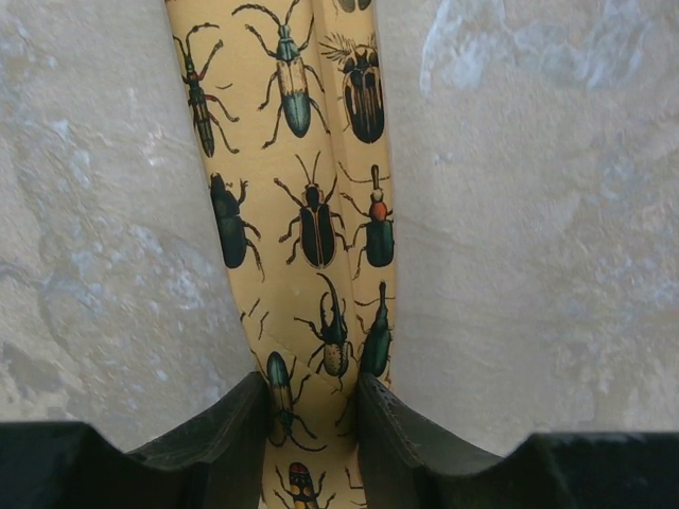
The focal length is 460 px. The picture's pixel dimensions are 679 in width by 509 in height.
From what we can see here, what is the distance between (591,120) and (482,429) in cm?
10.5

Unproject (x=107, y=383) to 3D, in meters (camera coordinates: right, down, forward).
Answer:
(-0.079, 0.044, 0.151)

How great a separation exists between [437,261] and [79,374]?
124mm

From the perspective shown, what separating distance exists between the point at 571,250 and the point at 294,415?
9.5 centimetres

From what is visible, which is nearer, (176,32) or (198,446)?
(198,446)

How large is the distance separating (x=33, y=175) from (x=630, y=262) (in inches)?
7.08

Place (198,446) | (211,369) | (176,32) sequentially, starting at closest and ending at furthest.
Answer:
(198,446) < (176,32) < (211,369)

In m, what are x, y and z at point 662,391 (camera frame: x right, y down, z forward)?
(0.110, 0.047, 0.160)

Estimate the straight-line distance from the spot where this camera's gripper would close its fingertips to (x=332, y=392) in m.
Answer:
0.021

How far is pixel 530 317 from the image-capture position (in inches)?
5.85

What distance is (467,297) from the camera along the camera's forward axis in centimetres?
14.6

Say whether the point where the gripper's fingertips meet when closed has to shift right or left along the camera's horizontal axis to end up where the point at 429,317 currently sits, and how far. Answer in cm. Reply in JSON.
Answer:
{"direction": "right", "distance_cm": 3.7}

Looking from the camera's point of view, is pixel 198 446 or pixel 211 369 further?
pixel 211 369

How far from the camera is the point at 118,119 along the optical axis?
0.124 m

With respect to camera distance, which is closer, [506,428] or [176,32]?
[176,32]

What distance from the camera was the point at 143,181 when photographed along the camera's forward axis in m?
0.130

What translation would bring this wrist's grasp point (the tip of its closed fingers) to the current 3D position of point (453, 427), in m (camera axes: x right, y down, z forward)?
(0.049, 0.023, 0.016)

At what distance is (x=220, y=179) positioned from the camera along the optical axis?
113 mm

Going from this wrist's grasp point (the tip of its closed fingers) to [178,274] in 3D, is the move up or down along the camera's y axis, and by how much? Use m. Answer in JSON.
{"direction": "up", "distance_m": 0.032}

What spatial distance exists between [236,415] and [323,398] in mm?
35

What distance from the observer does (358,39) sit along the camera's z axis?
11.3 cm

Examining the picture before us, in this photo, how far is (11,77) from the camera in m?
0.120

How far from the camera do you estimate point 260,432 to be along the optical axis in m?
0.120

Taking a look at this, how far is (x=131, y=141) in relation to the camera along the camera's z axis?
127 millimetres

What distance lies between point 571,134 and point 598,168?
0.044 feet

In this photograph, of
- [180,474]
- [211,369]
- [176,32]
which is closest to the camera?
[180,474]

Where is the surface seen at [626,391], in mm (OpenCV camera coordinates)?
(97, 47, 159)
